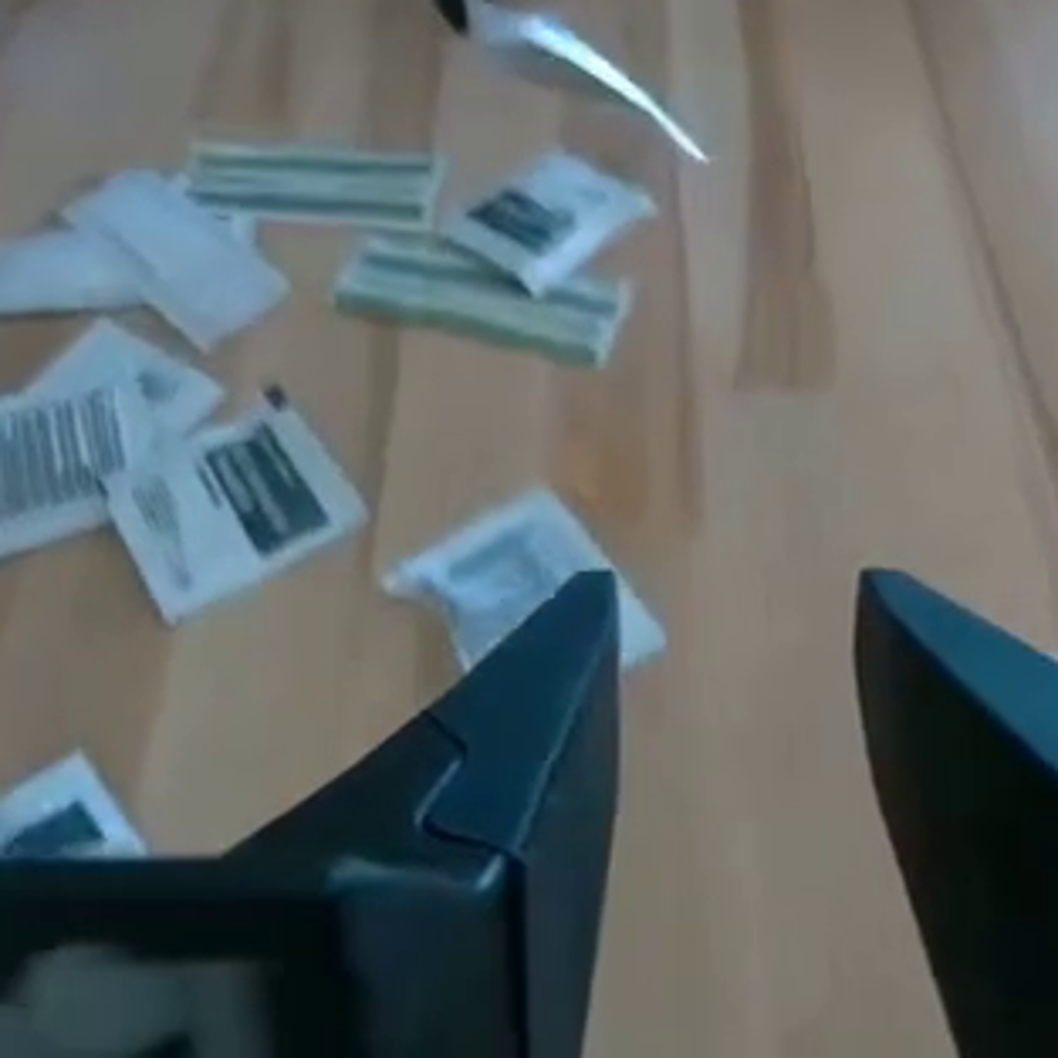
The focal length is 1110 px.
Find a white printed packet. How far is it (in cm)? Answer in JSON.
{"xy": [501, 566], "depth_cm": 28.1}
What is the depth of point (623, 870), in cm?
23.8
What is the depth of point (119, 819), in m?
0.241
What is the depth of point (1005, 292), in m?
0.348
